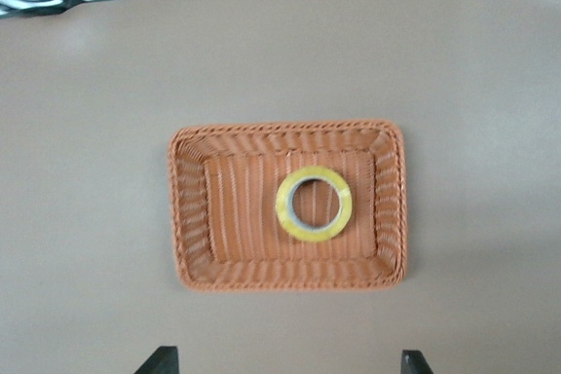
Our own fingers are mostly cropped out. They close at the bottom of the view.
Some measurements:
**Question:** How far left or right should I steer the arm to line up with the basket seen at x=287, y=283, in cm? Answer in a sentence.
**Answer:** The lateral shift required before the jaws line up with the basket seen at x=287, y=283 is 3.1 centimeters to the left.

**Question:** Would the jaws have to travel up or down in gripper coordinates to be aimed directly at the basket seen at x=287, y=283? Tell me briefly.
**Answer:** Shift down.

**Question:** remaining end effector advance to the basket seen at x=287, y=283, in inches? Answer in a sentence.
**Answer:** For the fingertips to be even with the basket seen at x=287, y=283, the arm must advance 15.6 inches.

